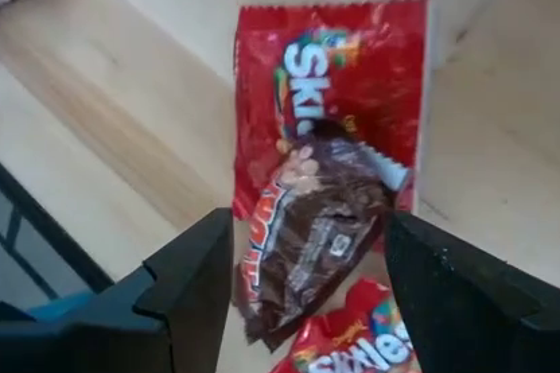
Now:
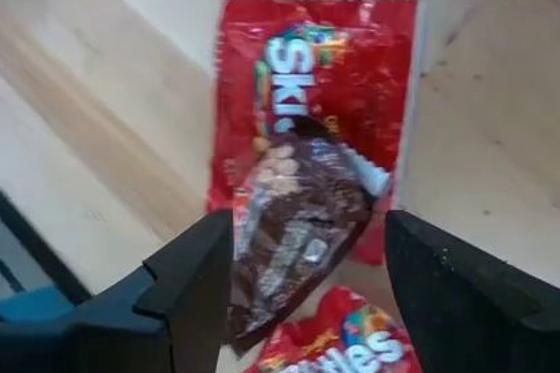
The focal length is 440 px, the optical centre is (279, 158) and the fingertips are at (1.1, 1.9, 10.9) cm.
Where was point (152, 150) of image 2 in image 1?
[178, 156]
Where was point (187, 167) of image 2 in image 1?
[212, 171]
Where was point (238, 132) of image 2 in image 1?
[260, 136]
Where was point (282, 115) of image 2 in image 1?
[300, 117]
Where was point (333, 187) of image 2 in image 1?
[353, 185]
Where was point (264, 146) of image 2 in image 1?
[286, 148]
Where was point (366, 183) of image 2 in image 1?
[386, 179]
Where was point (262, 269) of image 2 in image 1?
[291, 265]
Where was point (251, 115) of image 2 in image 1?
[271, 119]
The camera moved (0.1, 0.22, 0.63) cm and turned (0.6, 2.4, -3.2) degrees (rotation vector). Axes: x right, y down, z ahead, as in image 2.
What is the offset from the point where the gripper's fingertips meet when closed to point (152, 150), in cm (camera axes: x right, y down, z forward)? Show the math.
Match in image 1: (178, 156)
Lens distortion: small
With the camera's turn undone = (178, 156) rotated by (-0.6, -2.4, 3.2) degrees = (159, 154)
Disparity in x = 159 - 152 = 7 px, too small to triangulate
Depth ≈ 18.2 cm
Right of the camera = (x - centre x) · depth / focal length = (152 - 279) · 18.2 / 440 = -5.3 cm
Down from the camera = (y - centre y) · depth / focal length = (150 - 158) · 18.2 / 440 = -0.3 cm
From the fingertips = (right, down, depth) - fingertips = (-5.3, -0.3, 18.2) - (1.1, 1.9, 10.9) = (-6.4, -2.2, 7.3) cm
If I closed now, would that point be between the fingertips? no
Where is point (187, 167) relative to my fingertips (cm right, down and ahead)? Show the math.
Match in image 1: (212, 171)
Lens distortion: small
With the camera's turn undone = (212, 171) rotated by (-0.6, -2.4, 3.2) degrees = (192, 171)
Disparity in x = 192 - 187 = 5 px, too small to triangulate
Depth ≈ 17.5 cm
Right of the camera = (x - centre x) · depth / focal length = (187 - 279) · 17.5 / 440 = -3.7 cm
Down from the camera = (y - centre y) · depth / focal length = (167 - 158) · 17.5 / 440 = 0.4 cm
From the fingertips = (right, down, depth) - fingertips = (-3.7, 0.4, 17.5) - (1.1, 1.9, 10.9) = (-4.8, -1.5, 6.6) cm
If I closed now, would that point be between the fingertips? no
